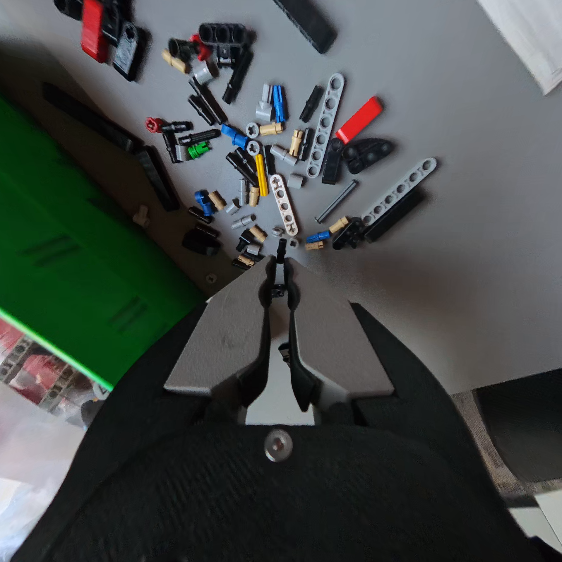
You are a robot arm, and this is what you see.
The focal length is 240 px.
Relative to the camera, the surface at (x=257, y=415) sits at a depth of 28.9 cm.
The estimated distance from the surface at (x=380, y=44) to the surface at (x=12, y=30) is 19.3 cm.
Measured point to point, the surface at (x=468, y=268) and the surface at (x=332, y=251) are 9.0 cm apart.
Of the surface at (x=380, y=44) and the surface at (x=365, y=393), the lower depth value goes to the surface at (x=365, y=393).
